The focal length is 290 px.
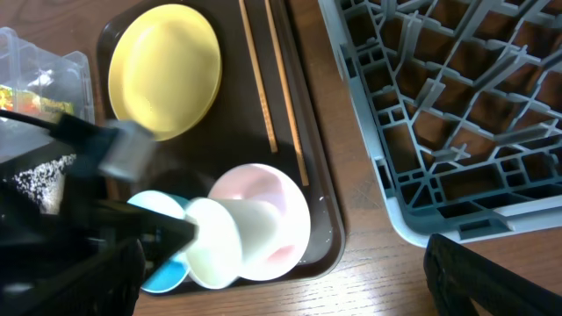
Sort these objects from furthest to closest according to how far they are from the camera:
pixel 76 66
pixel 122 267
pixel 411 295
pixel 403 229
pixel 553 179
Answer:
pixel 76 66 > pixel 411 295 > pixel 553 179 > pixel 403 229 > pixel 122 267

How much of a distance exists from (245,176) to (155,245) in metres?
0.115

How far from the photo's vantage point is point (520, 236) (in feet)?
0.843

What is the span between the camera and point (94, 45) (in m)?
0.452

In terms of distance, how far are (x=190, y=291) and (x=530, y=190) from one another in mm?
381

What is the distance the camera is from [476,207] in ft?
0.770

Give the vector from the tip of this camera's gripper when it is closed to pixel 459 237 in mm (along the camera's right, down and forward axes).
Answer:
(121, 19, 94)

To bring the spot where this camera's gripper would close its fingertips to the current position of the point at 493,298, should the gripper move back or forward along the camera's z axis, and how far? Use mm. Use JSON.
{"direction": "back", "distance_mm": 29}

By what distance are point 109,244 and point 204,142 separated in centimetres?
20.1

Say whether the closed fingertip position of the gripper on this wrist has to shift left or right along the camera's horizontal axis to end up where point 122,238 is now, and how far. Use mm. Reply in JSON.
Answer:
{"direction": "left", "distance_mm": 105}

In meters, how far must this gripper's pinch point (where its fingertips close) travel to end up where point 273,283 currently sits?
0.262

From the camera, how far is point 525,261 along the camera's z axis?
0.836 feet

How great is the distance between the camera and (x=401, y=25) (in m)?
0.294

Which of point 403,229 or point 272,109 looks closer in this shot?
point 403,229

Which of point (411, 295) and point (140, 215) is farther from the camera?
point (411, 295)

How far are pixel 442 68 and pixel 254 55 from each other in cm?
20.6

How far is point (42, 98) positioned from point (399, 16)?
1.515ft

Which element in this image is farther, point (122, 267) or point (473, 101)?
point (473, 101)

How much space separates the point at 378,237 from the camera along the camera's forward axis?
29.7 cm

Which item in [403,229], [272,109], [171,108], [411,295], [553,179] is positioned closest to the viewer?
[403,229]

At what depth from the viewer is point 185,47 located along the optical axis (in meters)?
0.382

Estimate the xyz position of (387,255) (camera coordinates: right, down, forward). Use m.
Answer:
(0.113, 0.103, 0.293)

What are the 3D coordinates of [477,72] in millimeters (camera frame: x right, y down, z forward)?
(189, -80, 268)

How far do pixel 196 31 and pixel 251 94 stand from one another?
0.383ft

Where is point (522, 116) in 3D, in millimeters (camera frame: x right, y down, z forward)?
(220, -36, 254)

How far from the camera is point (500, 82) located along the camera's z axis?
0.263 metres

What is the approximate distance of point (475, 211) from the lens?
0.232 meters
